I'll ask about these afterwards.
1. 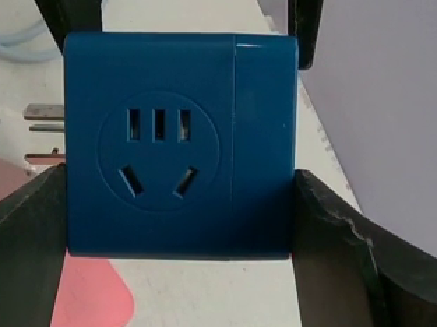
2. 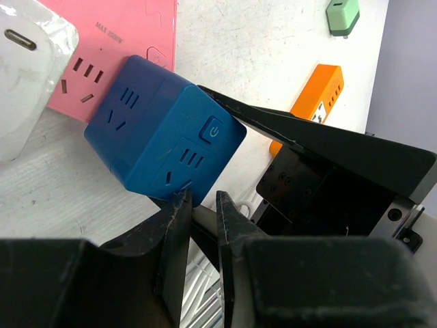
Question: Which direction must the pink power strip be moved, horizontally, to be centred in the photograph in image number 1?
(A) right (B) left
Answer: A

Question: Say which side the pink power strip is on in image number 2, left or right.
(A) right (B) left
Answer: B

